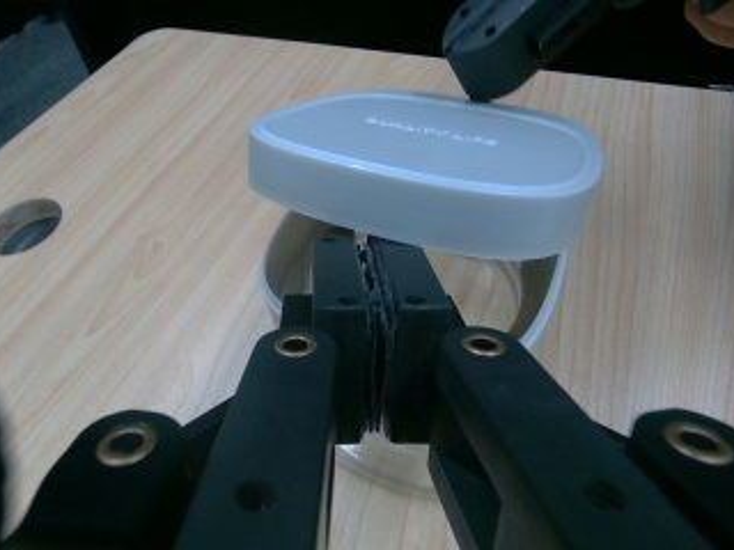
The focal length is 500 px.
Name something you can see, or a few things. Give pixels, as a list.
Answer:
- grey-white lid [427, 170]

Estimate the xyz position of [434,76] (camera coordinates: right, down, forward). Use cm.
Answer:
(4.9, -14.6, 37.0)

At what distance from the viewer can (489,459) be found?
0.06 meters

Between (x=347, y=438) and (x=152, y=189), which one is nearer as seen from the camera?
(x=347, y=438)

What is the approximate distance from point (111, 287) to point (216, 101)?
0.577 feet

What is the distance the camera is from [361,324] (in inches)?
3.28

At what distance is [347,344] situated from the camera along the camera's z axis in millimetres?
83

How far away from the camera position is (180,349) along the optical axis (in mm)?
235

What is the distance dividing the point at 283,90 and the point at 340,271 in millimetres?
315

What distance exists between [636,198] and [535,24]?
0.18 metres

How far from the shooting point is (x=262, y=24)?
2.333ft

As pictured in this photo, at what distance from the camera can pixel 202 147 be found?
0.33 metres

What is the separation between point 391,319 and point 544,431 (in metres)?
0.03

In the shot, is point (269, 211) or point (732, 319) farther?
point (269, 211)

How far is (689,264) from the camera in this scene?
25.2 centimetres

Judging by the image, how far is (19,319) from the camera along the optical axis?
0.25m

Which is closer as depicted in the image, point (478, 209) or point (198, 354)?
point (478, 209)

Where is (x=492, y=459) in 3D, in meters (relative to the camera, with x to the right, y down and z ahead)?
(0.015, 0.022, 0.062)
